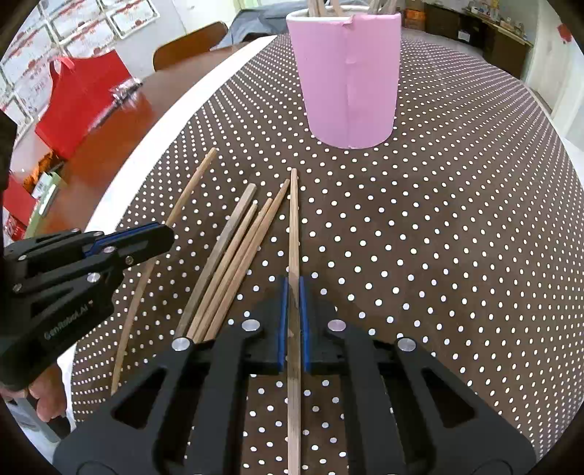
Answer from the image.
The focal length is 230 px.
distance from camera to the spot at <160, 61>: 70.4 centimetres
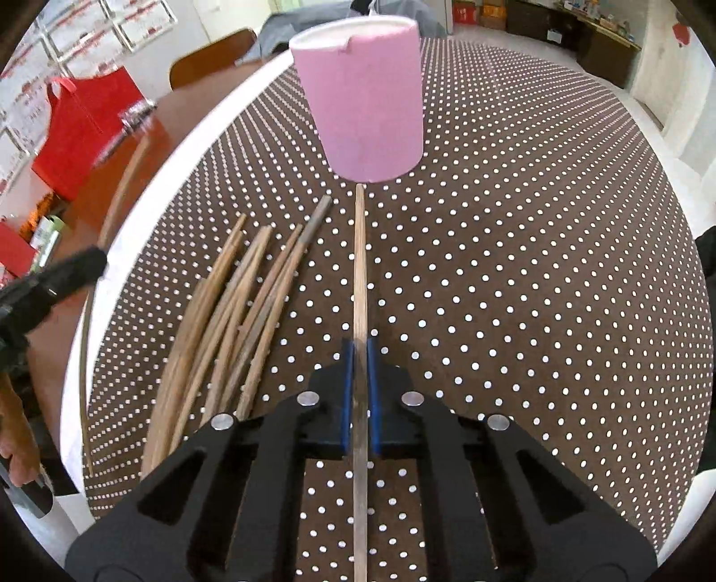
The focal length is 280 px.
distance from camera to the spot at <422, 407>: 7.6 centimetres
